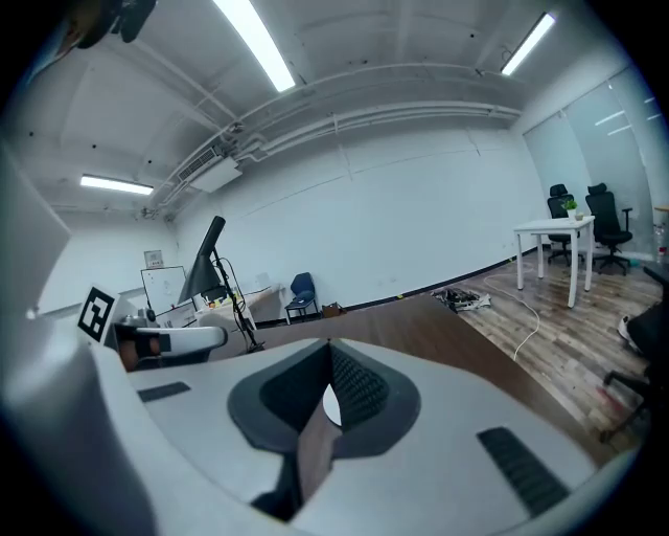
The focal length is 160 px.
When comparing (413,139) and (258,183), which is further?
(258,183)

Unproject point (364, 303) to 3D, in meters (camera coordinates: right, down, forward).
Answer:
(0.507, 0.628, 2.520)

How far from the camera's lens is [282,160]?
8.083 feet

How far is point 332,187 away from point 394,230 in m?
1.198

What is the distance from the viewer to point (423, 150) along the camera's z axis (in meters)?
2.093

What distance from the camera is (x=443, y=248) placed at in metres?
2.212

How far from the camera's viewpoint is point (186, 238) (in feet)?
9.821

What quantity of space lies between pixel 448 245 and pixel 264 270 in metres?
3.149

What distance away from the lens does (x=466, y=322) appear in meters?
0.347

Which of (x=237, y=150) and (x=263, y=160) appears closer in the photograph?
(x=237, y=150)

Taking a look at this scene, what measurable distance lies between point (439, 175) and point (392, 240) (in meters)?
1.377

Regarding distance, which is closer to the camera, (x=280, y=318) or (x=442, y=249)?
(x=442, y=249)

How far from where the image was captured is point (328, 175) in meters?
2.398

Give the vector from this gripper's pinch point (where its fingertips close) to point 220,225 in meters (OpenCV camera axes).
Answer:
(-0.394, -0.191, 0.376)

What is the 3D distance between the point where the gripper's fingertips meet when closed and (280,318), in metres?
2.942

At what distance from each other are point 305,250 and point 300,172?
1360 mm

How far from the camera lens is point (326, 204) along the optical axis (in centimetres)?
245.7

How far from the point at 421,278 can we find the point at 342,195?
1.848 meters

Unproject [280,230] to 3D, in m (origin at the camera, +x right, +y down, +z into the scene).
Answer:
(-0.905, -0.582, 2.613)

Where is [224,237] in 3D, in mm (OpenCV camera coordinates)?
(-2202, -557, 2804)

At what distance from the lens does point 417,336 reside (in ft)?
1.252

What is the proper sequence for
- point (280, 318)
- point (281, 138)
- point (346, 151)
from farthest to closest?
1. point (280, 318)
2. point (346, 151)
3. point (281, 138)

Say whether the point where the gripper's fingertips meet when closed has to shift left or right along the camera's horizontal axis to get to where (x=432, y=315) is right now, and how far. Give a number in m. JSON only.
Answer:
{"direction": "right", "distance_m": 0.329}

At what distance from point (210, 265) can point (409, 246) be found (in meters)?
2.472

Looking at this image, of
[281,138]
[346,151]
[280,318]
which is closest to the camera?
[281,138]

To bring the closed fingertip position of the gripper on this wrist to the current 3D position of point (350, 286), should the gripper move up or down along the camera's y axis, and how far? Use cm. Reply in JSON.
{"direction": "down", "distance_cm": 29.7}

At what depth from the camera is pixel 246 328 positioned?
0.521m
